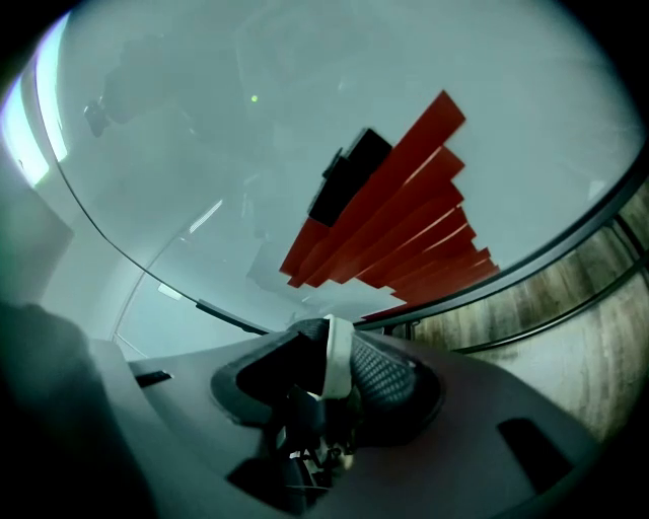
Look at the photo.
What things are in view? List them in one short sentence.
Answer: A glossy pale surface holds several flat red strips and a black block, with the gripper at the bottom and a wood-look floor at the right.
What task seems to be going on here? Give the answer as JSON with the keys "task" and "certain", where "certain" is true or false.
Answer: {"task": "handling or arranging the objects on the tabletop with the gripper", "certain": false}
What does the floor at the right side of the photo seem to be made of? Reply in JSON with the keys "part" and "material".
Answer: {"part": "floor", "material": "wood or wood-look planks"}
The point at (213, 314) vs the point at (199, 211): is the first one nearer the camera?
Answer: no
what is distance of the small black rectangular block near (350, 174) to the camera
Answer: 3.9 cm
